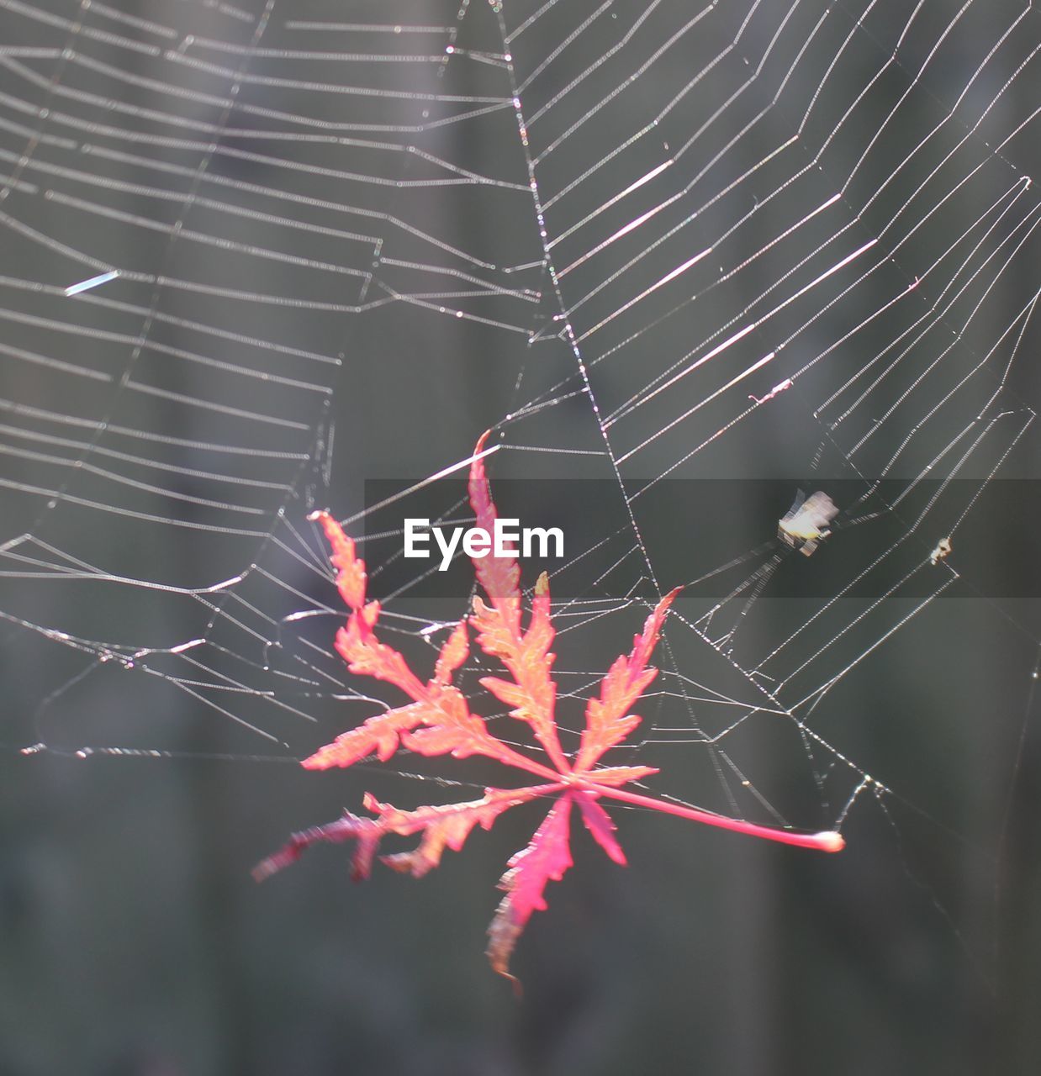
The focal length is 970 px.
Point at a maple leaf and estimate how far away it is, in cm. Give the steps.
Position in the image: (473, 735)
Edge pixels: (314, 515), (840, 847)
Size in pixels = sqrt((840 - 314)^2 + (847 - 515)^2) = 622 px
Actual size: about 6.8 cm
Distance = focal length * actual size / size in pixels = 970 * 6.8 / 622 = 10.6 cm
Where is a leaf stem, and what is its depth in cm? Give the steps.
Position in the image: (722, 820)
Edge pixels: (576, 783), (845, 846)
Size in pixels = sqrt((845 - 576)^2 + (846 - 783)^2) = 276 px
Actual size: about 3.2 cm
Distance = focal length * actual size / size in pixels = 970 * 3.2 / 276 = 11.2 cm
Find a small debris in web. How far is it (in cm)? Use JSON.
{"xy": [806, 522], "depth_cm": 10.8}
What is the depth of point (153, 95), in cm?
9.9
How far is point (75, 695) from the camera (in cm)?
10.7
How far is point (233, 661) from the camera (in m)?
0.11
